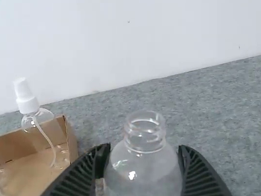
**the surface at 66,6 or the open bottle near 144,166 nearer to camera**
The open bottle near 144,166

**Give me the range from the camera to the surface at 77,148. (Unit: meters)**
Around 0.353 meters

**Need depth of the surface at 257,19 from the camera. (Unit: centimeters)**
Around 47.3 centimeters

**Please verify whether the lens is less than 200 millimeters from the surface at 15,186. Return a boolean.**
False

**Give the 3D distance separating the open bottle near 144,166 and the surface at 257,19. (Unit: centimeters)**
Around 49.3 centimeters

